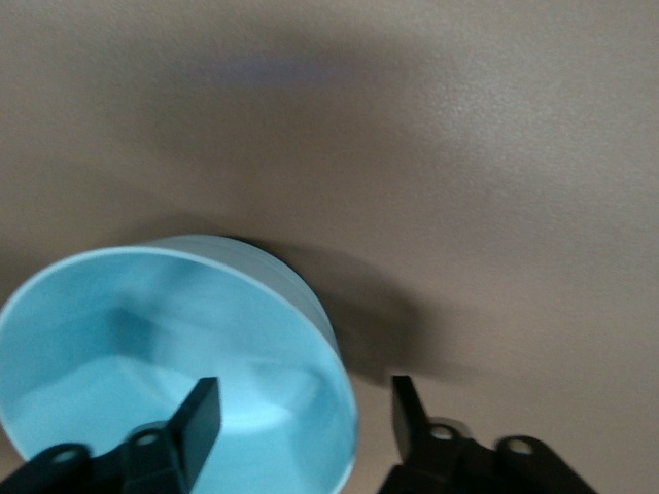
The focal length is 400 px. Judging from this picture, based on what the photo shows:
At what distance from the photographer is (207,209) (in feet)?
0.490

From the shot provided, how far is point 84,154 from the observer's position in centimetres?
14.6

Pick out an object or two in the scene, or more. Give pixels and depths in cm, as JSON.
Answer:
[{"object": "blue bowl", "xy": [154, 341], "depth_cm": 17.0}]

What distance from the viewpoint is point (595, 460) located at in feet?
0.582

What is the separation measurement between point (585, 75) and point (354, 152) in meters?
0.077

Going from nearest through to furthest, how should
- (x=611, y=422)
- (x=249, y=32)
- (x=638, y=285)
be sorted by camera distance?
(x=249, y=32)
(x=638, y=285)
(x=611, y=422)

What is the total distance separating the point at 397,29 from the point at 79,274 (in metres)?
0.132

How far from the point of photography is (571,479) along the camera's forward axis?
9.2 cm

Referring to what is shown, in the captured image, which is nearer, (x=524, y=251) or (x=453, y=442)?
(x=453, y=442)

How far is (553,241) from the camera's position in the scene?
0.473 feet

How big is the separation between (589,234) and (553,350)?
0.163ft

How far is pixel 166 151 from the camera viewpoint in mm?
143

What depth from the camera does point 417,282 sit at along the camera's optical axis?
154 millimetres

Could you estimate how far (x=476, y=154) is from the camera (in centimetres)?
13.6

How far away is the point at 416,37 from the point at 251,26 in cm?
5.3

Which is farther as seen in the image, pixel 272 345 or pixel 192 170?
pixel 272 345

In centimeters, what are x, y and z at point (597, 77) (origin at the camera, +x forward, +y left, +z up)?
(12.5, -8.4, 5.4)

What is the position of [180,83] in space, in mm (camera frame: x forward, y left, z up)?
(135, 51, 56)
